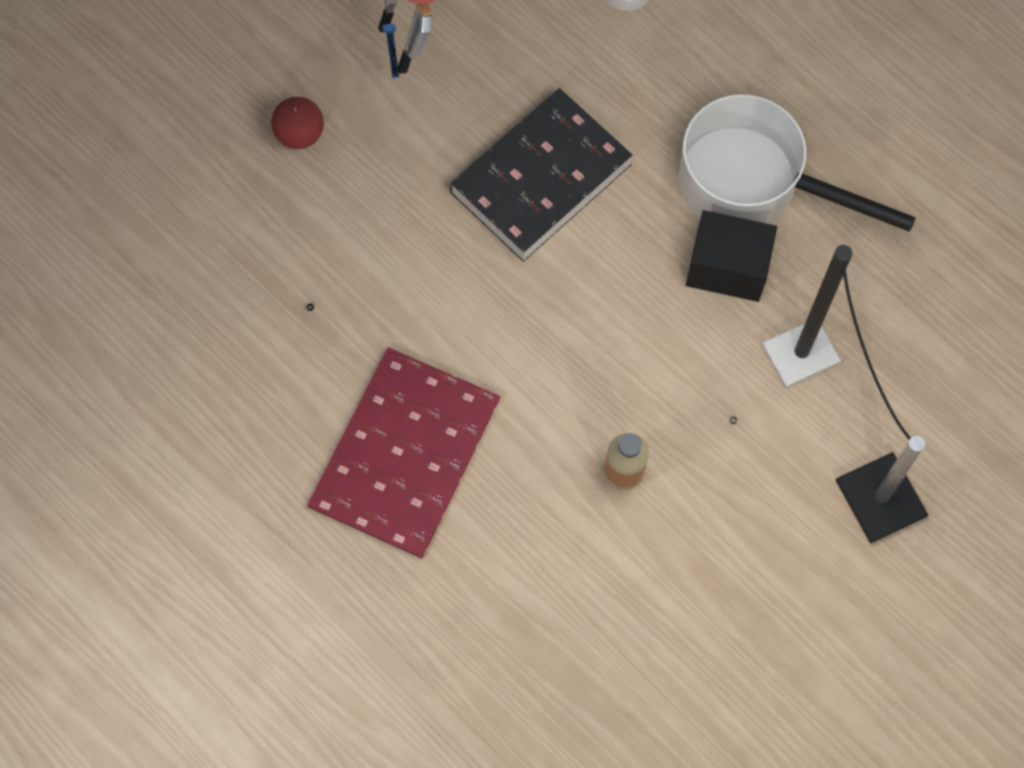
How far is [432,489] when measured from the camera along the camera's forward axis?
2.744 m

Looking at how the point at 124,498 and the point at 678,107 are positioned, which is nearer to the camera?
the point at 124,498

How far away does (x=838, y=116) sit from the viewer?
116.23 inches

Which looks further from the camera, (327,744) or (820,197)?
(820,197)

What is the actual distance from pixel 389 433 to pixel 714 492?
17.53 inches

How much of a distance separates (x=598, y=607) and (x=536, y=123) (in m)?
0.697

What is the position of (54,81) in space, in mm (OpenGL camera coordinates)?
(-659, 435, -2951)

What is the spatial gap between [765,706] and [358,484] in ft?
2.005

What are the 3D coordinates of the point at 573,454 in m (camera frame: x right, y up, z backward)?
(0.083, -0.095, -2.775)

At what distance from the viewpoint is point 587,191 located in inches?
112.96

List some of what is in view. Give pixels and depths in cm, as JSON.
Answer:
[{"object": "box", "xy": [731, 256], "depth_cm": 278.3}, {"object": "book", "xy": [541, 174], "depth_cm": 287.7}]

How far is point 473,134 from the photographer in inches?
115.49

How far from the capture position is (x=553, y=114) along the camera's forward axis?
9.543 feet

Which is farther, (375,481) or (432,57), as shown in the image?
(432,57)

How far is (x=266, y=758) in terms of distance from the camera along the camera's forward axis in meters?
2.631

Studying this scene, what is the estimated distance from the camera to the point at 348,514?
2.731 meters

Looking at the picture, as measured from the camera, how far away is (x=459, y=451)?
2763 mm

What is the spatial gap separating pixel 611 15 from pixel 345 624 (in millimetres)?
980
